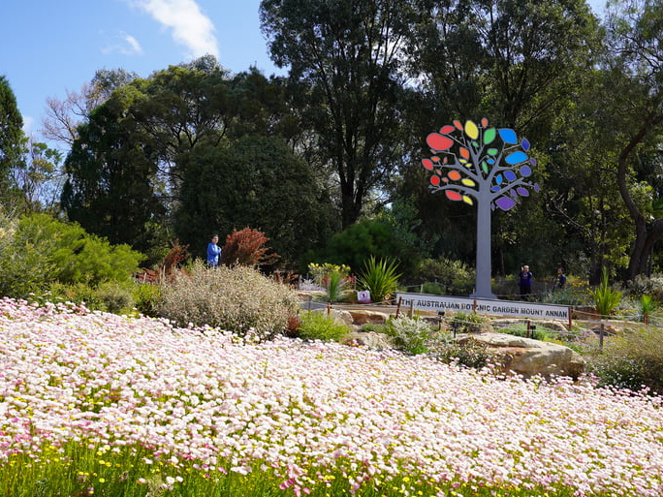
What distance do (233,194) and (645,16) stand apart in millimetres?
15583

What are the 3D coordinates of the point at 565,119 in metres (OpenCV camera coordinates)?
(9.64, -5.31, 24.99)

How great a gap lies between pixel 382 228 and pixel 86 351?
54.4 ft

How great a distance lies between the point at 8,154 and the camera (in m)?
24.7

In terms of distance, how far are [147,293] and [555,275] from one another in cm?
2139

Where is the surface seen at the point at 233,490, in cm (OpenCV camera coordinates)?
(-52, 129, 325)

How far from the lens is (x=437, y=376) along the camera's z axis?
6.66 m

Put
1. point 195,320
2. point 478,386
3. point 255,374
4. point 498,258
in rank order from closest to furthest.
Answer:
point 255,374
point 478,386
point 195,320
point 498,258

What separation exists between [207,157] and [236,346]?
57.4 feet

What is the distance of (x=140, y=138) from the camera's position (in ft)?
86.3

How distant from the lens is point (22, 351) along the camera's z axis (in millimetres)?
4809

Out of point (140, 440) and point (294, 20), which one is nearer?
point (140, 440)

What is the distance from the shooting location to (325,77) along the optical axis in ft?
86.9

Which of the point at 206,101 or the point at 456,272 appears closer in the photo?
the point at 456,272

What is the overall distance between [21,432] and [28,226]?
7.38 m

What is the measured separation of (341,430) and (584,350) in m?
7.28

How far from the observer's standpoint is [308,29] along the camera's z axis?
25726mm

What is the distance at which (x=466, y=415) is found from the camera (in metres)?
5.06

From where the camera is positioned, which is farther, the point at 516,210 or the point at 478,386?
the point at 516,210

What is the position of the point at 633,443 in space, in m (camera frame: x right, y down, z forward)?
(2.43, 1.57, 4.88)

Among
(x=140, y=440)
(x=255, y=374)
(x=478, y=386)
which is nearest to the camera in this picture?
(x=140, y=440)

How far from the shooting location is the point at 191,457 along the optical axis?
10.6 feet

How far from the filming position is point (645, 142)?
21118mm
